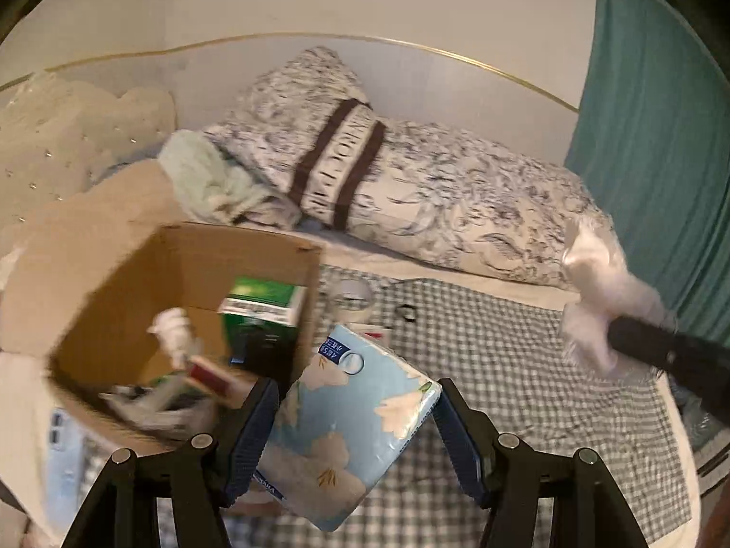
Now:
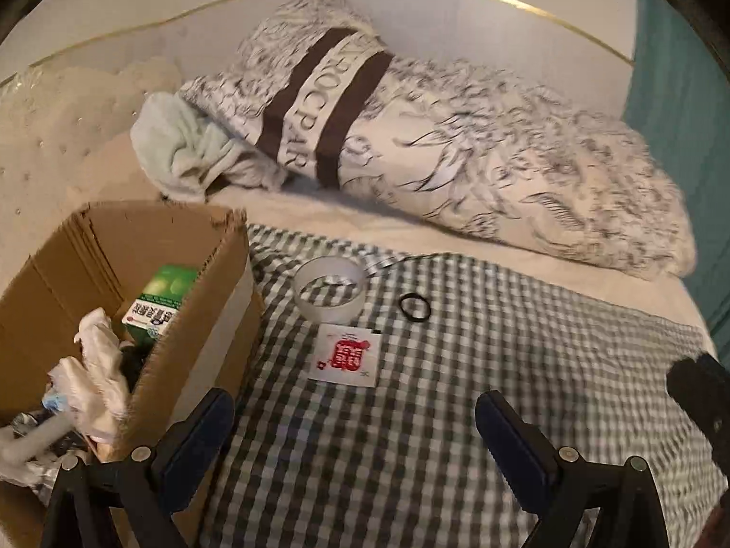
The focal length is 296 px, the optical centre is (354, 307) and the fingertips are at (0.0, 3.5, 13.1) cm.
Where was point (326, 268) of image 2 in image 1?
[344, 288]
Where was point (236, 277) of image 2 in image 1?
[314, 288]
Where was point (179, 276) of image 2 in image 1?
[261, 283]
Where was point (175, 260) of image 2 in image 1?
[250, 272]
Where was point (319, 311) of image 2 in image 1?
[345, 314]
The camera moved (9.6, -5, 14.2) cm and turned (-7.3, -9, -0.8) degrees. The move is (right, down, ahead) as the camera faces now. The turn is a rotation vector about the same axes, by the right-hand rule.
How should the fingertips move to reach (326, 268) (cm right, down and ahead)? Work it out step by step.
In image 1: (344, 288)
Lens distortion: small
With the camera's turn undone = (344, 288) rotated by (7.3, 9, 0.8) degrees = (392, 249)
Parallax in x = 392 - 326 = 66 px
Pixels from centre = 392 - 354 = 38 px
Depth = (focal length × move right - pixels from centre × move ahead) / parallax = (296 × 9.6 - 38 × 14.2) / 66 = (2841.6 - 539.6) / 66 = 2302 / 66 = 34.9 cm
Right of the camera = (x - centre x) × depth / focal length = (326 - 354) × 34.9 / 296 = -3.3 cm
Down from the camera = (y - centre y) × depth / focal length = (268 - 307) × 34.9 / 296 = -4.6 cm
Offset = (right, down, depth) - fingertips = (-3.3, -4.6, 34.9) - (0.0, 3.5, 13.1) = (-3.3, -8.1, 21.8) cm
Between the fingers? no
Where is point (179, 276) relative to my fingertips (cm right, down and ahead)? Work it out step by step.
In image 1: (261, 283)
Lens distortion: too large to triangulate
Depth by eye ≈ 23.2 cm
Right of the camera ≈ -15.9 cm
Down from the camera ≈ -2.8 cm
Offset = (right, down, depth) - fingertips = (-15.9, -2.8, 23.2) - (0.0, 3.5, 13.1) = (-15.9, -6.3, 10.1) cm
Between the fingers? no
